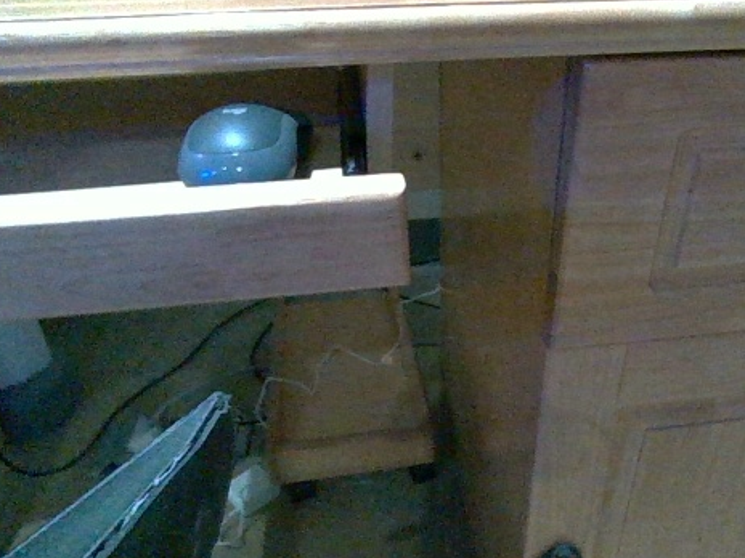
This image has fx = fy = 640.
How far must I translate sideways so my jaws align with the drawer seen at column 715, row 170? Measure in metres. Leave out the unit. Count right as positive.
0.156
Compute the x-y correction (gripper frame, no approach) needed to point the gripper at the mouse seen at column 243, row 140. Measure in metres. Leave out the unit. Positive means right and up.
[-0.097, -0.021]
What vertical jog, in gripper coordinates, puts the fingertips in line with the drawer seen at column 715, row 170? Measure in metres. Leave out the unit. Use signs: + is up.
-0.067
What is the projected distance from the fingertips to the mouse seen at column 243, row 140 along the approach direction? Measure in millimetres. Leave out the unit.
203
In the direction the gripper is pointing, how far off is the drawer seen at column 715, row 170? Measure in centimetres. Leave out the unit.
28.6
